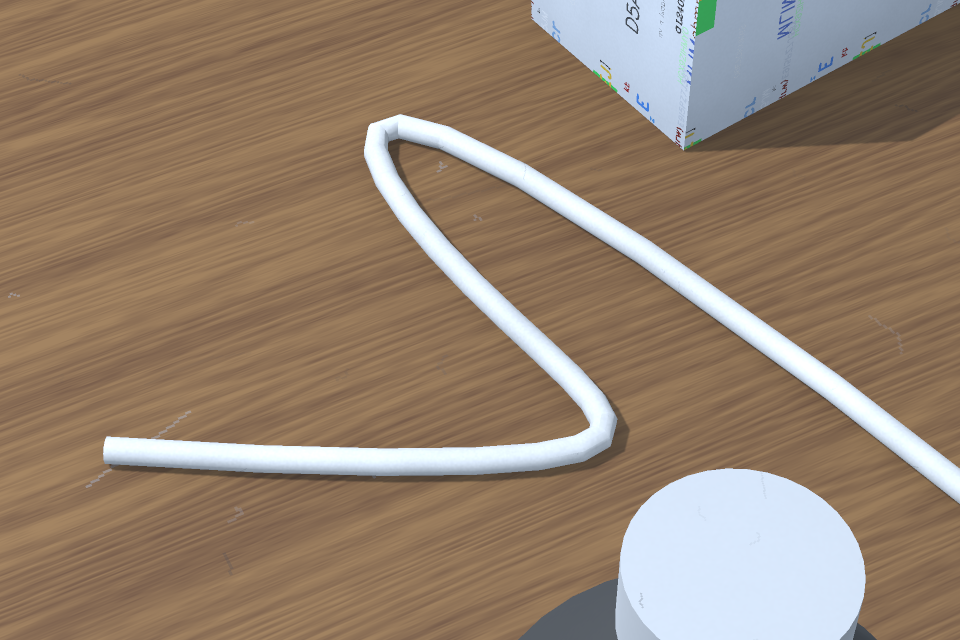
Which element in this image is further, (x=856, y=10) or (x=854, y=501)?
(x=856, y=10)

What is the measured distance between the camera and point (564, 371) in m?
0.468

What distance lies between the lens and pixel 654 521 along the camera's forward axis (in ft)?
0.800

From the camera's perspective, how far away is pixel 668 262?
0.491 metres

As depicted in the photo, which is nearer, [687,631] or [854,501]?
[687,631]

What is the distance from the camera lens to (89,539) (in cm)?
44.4

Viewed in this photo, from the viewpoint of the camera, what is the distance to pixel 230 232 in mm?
508

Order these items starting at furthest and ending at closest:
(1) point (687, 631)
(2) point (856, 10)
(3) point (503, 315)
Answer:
(2) point (856, 10)
(3) point (503, 315)
(1) point (687, 631)

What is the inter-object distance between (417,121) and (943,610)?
19.3 cm

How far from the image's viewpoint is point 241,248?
50.4cm

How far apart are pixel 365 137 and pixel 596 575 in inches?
6.06

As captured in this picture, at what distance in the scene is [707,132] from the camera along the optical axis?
0.528 meters

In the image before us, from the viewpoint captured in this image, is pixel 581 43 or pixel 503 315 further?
pixel 581 43

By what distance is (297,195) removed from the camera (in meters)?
0.517

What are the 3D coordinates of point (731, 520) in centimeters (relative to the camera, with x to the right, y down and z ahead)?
(3.1, 2.5, 24.4)

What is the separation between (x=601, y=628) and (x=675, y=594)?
0.028 metres

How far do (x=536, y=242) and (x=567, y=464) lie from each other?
0.074 m

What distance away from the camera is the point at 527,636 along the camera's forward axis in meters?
0.288

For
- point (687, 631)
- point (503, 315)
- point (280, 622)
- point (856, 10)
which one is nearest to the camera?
point (687, 631)

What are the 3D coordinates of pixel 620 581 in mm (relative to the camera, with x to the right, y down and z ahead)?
(17, 32, 240)

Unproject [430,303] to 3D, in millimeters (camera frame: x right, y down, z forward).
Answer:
(-12, -4, 491)

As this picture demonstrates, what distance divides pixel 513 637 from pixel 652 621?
195 mm

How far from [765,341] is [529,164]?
88 millimetres
